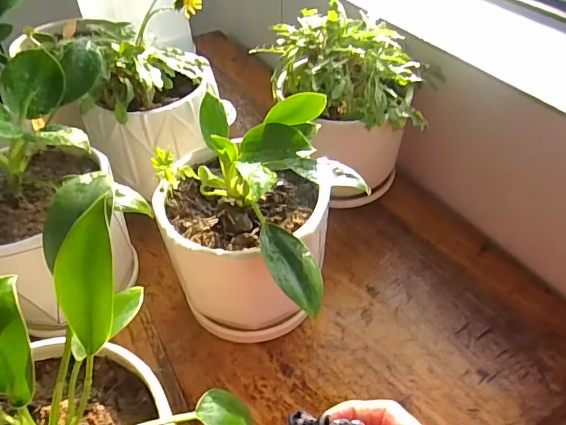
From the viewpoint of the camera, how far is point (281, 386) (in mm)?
386

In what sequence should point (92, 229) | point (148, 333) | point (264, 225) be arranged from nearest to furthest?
1. point (92, 229)
2. point (264, 225)
3. point (148, 333)

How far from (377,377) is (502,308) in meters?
0.136

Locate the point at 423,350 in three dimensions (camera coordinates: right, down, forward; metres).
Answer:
(0.120, 0.117, 0.404)

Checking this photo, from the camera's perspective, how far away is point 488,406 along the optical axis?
36.8 cm

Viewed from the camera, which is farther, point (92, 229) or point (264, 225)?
point (264, 225)

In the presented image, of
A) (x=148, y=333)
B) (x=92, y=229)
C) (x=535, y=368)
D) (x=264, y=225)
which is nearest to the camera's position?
(x=92, y=229)

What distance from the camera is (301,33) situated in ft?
1.434

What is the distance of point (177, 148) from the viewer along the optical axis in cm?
45.9

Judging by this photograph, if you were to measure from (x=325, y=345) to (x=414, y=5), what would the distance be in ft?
1.674

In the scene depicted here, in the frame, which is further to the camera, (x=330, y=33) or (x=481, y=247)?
(x=481, y=247)

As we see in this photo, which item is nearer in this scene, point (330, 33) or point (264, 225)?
point (264, 225)

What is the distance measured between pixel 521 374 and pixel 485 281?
9.4 cm

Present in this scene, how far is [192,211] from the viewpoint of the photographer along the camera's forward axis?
38.0 centimetres

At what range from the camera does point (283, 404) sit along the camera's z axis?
37.5cm

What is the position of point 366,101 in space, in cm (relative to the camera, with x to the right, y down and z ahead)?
(7.7, -10.3, 43.4)

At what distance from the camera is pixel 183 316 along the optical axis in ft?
1.435

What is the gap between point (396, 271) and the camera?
18.20 inches

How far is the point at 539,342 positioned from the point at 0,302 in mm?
407

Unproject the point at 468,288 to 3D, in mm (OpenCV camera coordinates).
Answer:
(175, 72, 446)

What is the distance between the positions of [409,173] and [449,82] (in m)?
0.117

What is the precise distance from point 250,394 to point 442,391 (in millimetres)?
153

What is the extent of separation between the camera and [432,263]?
0.469m
